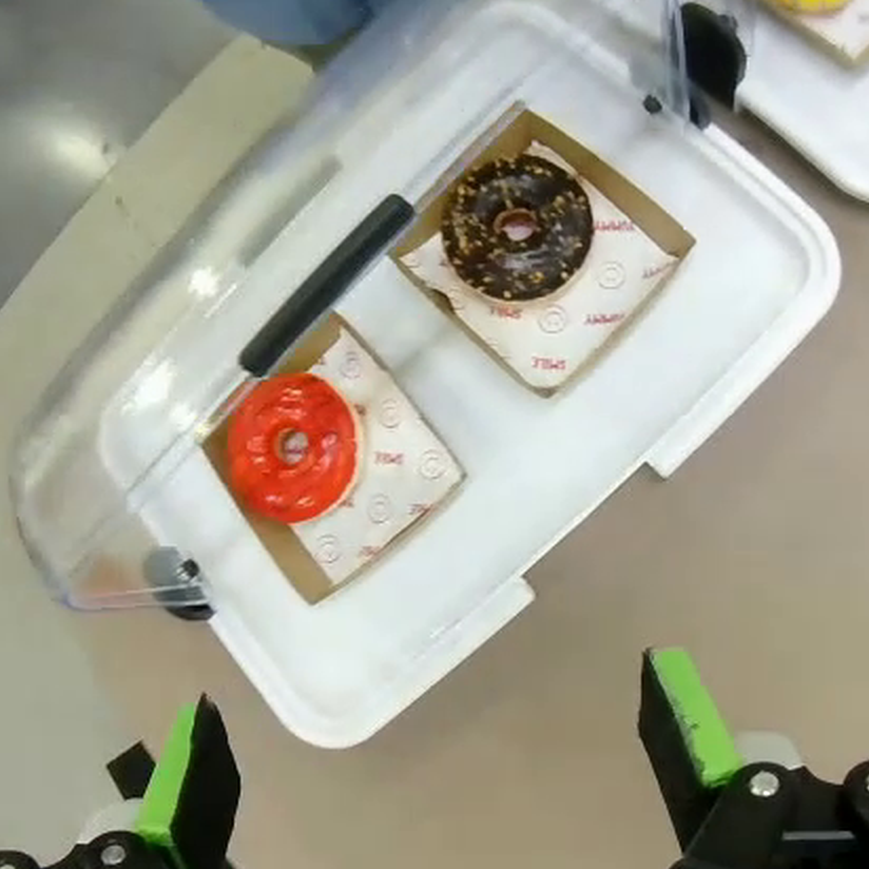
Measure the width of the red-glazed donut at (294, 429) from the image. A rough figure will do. Looks like 8 cm.
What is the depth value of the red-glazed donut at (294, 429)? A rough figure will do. Its depth is about 45 cm.
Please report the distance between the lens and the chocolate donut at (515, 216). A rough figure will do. The chocolate donut at (515, 216) sits about 44 cm away.
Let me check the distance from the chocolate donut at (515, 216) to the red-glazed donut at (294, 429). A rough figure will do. The distance is about 18 cm.
